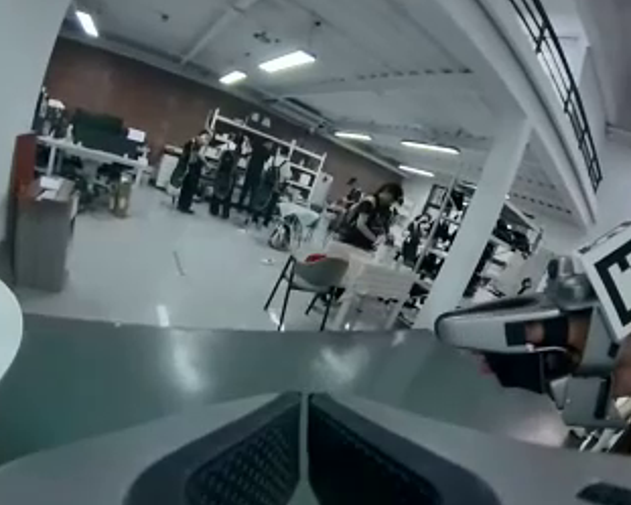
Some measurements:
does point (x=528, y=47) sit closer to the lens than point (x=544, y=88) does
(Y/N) Y.
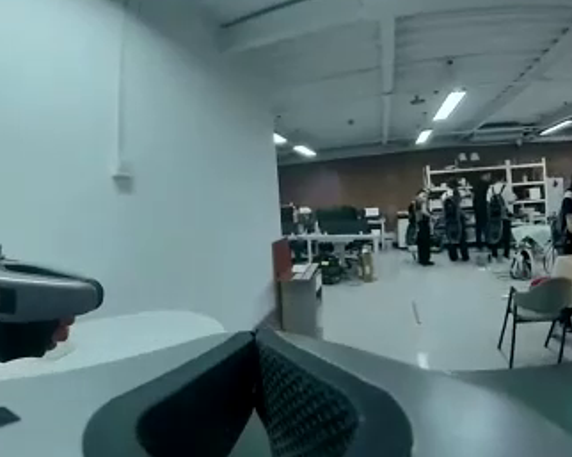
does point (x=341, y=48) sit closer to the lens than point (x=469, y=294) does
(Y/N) Y.
